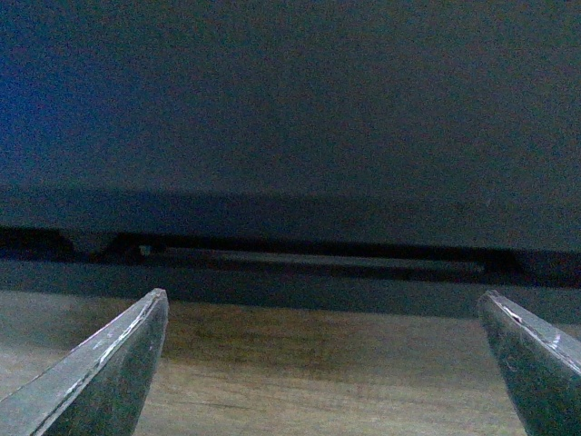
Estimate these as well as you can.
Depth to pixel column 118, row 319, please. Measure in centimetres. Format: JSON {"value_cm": 8}
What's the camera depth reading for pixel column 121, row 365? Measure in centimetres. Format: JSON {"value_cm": 8}
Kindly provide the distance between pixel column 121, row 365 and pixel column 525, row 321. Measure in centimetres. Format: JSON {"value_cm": 9}
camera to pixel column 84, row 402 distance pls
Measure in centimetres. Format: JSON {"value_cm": 7}
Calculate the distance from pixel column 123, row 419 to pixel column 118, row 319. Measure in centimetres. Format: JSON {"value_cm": 2}
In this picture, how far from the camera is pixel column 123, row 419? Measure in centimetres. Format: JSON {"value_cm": 8}
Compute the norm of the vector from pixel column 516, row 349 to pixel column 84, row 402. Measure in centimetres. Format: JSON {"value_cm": 9}
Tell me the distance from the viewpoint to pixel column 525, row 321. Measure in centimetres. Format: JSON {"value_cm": 8}
